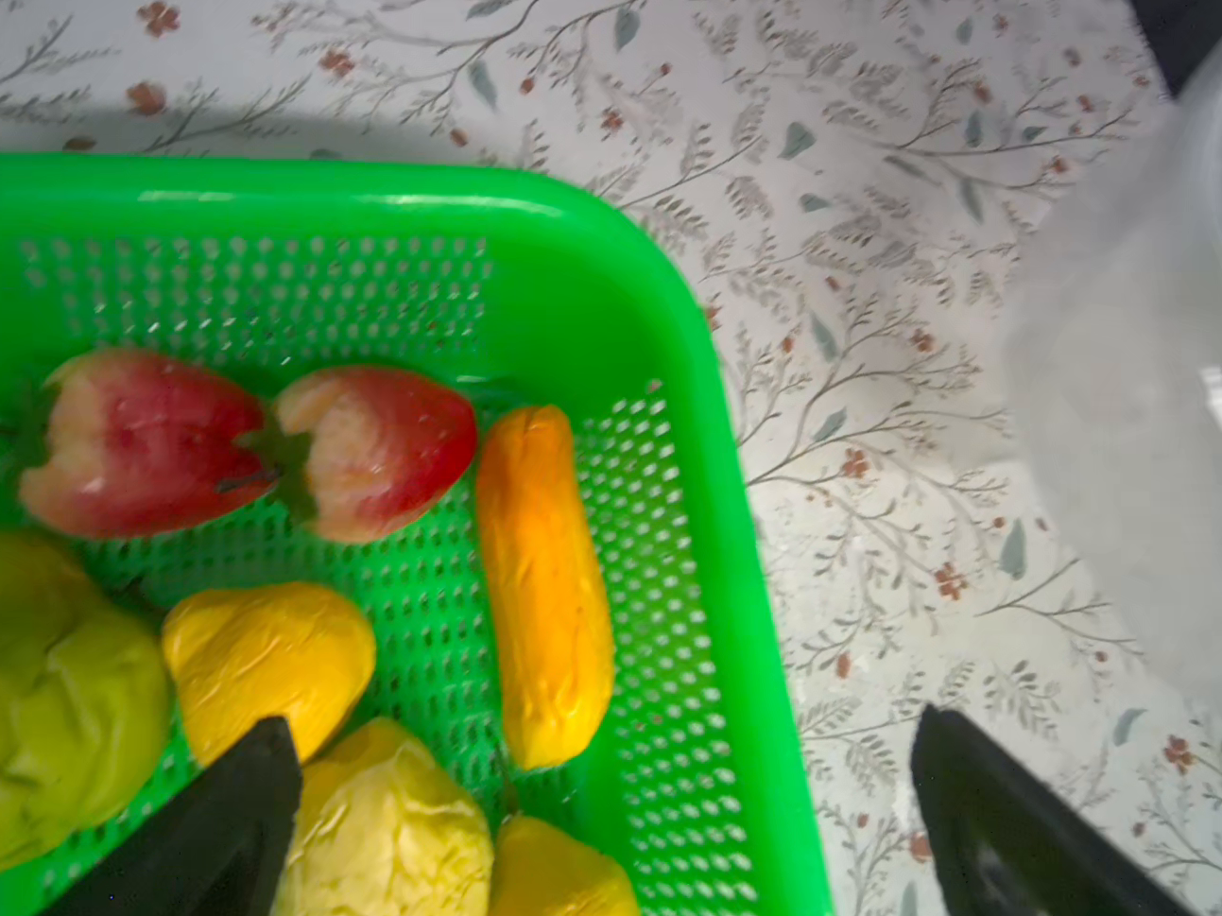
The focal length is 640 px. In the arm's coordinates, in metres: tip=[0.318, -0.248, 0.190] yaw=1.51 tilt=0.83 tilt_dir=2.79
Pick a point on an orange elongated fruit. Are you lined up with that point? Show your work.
Orange elongated fruit: pixel (542, 586)
Where the gripper would land, going straight down: (468, 668)
Gap right in the image ≈ 0.020 m
Gap up in the image ≈ 0.027 m
Image right, in the arm's axes = (cos(yaw), sin(yaw)) = (cos(1.51), sin(1.51)) = (0.061, 0.998)
Image up, in the arm's axes = (-sin(yaw), cos(yaw)) = (-0.998, 0.061)
Move = gap right * image right + gap up * image up = 0.020 * (0.061, 0.998) + 0.027 * (-0.998, 0.061) = (-0.026, 0.022) m
Target = tip + move = (0.318, -0.248) + (-0.026, 0.022) = (0.292, -0.226) m
Length of the move = sqrt((-0.026)^2 + 0.022^2) = 0.034 m
Lined up (within 0.02 m)? 0.034 >= 0.02, so no
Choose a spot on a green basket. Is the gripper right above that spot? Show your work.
Green basket: pixel (287, 180)
Where the gripper would land, going straight down: (468, 668)
Gap right in the image ≈ -0.070 m
Gap up in the image ≈ 0.131 m
Image right, in the arm's axes = (cos(yaw), sin(yaw)) = (cos(1.51), sin(1.51)) = (0.061, 0.998)
Image up, in the arm's axes = (-sin(yaw), cos(yaw)) = (-0.998, 0.061)
Move = gap right * image right + gap up * image up = -0.070 * (0.061, 0.998) + 0.131 * (-0.998, 0.061) = (-0.135, -0.062) m
Target = tip + move = (0.318, -0.248) + (-0.135, -0.062) = (0.183, -0.310) m
Length of the move = sqrt((-0.135)^2 + (-0.062)^2) = 0.149 m
Lined up (within 0.02 m)? 0.149 >= 0.02, so no
